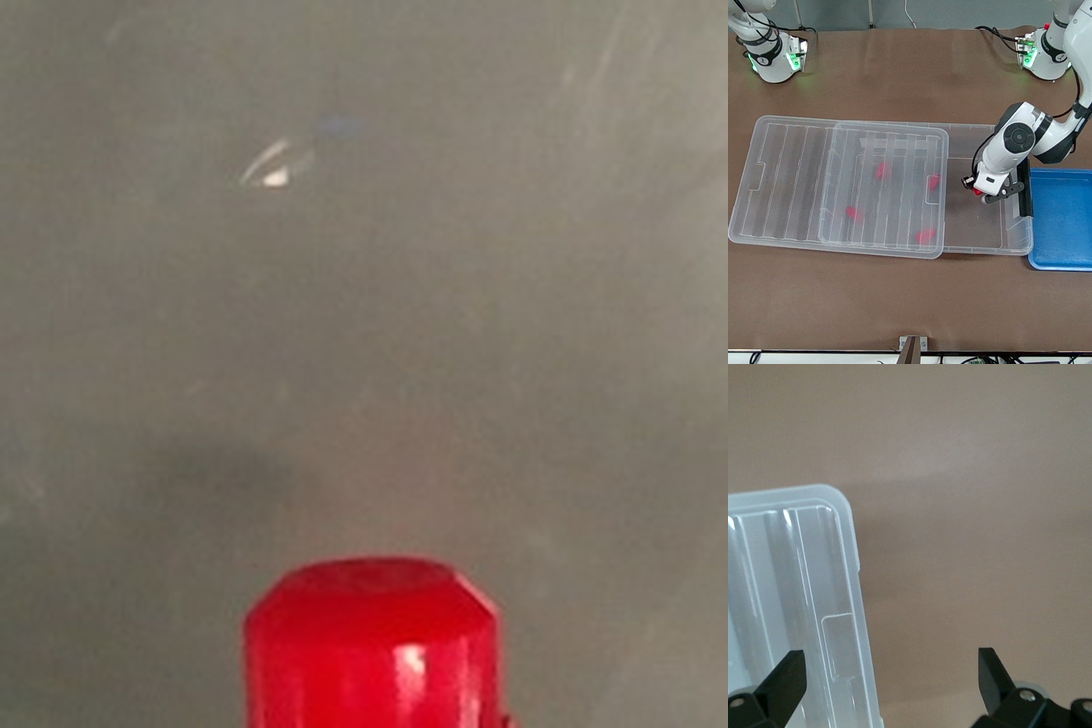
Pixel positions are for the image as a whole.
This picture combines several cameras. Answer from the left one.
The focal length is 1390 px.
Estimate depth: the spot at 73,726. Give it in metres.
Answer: 0.191
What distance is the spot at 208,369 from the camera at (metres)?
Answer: 0.181
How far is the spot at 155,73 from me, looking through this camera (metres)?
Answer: 0.173
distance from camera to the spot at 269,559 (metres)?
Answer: 0.186
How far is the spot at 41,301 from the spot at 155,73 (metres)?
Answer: 0.032
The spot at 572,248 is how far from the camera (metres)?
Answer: 0.177
